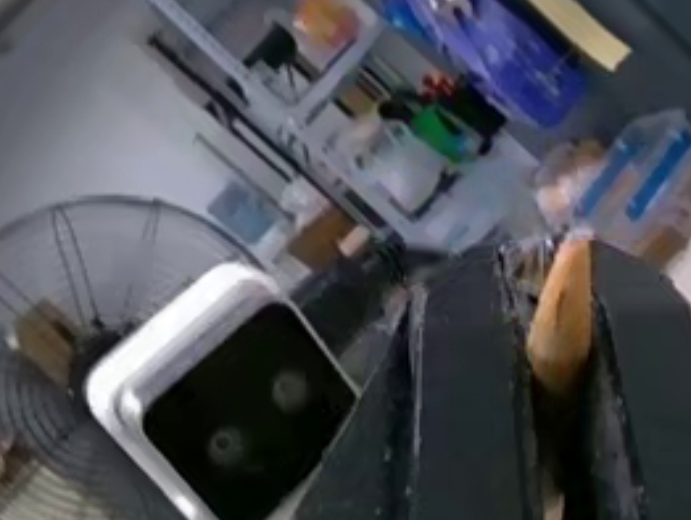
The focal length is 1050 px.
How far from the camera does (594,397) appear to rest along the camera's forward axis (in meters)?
0.074

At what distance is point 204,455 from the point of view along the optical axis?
0.234 m

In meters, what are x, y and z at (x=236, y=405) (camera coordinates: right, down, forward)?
(-0.024, 0.032, 0.236)

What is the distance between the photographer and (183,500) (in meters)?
0.237

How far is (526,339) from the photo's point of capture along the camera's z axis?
79 millimetres

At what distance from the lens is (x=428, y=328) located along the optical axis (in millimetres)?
78

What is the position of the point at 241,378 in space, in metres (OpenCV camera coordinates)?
(-0.023, 0.026, 0.236)

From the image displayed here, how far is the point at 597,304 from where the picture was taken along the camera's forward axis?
0.259 feet

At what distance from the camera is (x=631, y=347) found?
7.3 centimetres

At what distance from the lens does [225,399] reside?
235 mm

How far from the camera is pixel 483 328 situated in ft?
0.252
